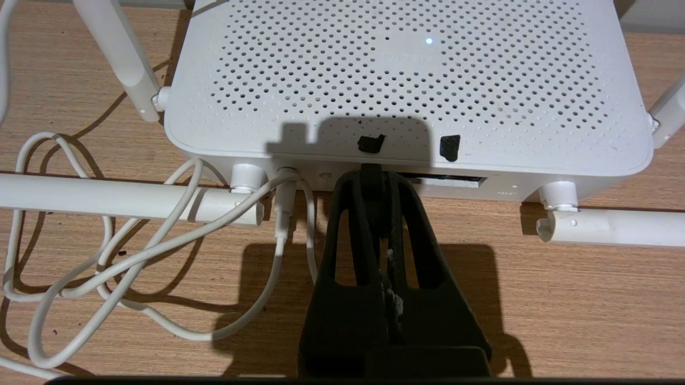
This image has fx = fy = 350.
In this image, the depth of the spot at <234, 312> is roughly 6.0 inches.
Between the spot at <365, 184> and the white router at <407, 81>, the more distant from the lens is the white router at <407, 81>.
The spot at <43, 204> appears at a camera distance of 5.6 inches.
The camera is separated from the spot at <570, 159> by 5.4 inches.
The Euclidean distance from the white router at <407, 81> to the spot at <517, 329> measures 4.6 inches.
